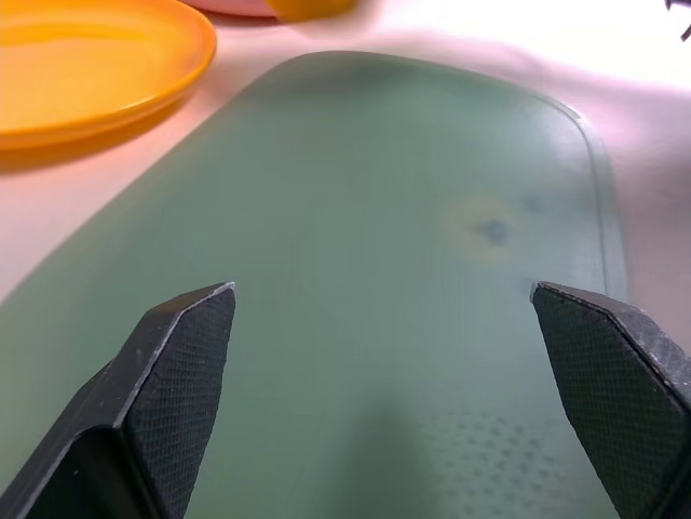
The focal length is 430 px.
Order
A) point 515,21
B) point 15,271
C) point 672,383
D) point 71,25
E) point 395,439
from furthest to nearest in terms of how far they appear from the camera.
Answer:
point 515,21
point 71,25
point 15,271
point 395,439
point 672,383

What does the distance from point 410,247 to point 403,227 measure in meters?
0.012

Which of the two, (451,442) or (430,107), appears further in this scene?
(430,107)

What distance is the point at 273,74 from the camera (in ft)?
0.941

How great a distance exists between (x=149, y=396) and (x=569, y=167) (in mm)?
237

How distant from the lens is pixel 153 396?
63mm

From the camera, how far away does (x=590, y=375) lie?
0.078 metres

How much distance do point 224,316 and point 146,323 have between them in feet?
0.072

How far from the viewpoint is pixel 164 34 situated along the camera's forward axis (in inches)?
12.05

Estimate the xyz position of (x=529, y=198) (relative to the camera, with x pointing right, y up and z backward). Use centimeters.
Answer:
(9.0, 3.1, -20.8)

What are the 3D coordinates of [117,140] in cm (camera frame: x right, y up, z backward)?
(-12.3, 6.5, -22.6)

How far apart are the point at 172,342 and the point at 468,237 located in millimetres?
145

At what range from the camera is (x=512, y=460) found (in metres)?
0.124

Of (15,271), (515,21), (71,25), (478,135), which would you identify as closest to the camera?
(15,271)

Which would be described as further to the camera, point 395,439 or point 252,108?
point 252,108

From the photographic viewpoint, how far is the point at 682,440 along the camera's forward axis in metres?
0.057

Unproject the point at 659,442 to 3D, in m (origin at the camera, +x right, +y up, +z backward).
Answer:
(0.045, -0.026, -0.061)

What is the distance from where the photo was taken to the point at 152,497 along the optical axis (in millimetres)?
61

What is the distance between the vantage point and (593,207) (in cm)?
20.8

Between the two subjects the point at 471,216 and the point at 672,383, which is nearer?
the point at 672,383

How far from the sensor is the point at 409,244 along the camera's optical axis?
0.595 feet

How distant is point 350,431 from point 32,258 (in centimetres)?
14.4

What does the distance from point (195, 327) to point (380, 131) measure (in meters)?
0.189
